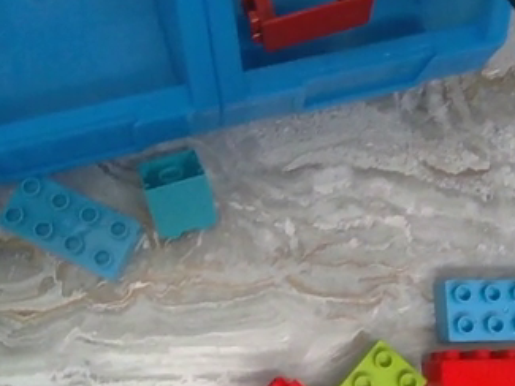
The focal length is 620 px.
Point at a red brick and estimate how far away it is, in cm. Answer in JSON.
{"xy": [495, 375], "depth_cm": 30.1}
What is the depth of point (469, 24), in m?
0.321
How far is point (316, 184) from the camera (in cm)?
34.7
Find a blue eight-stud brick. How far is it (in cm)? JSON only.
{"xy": [503, 309], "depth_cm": 32.2}
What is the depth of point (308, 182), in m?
0.347
